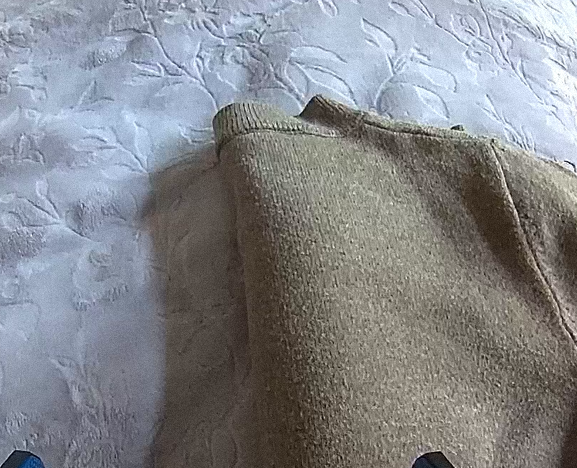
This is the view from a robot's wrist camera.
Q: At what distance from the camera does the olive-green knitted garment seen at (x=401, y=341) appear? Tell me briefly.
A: 6.0 in, roughly.
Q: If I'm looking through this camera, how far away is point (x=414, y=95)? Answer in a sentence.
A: It's about 9.6 in away.
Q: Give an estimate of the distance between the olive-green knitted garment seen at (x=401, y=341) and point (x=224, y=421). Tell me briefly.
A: roughly 3.3 in
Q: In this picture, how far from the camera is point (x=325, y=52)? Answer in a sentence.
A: Point (x=325, y=52) sits about 9.8 in away.
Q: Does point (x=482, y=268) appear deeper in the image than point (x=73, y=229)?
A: No
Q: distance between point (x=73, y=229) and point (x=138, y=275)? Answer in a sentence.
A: They're about 1.8 in apart.
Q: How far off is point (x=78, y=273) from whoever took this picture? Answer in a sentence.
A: Point (x=78, y=273) sits about 7.8 in away.
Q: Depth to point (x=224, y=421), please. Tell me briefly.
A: Close to 7.0 in.
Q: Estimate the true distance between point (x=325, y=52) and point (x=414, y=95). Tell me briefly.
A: 2.2 in or so.
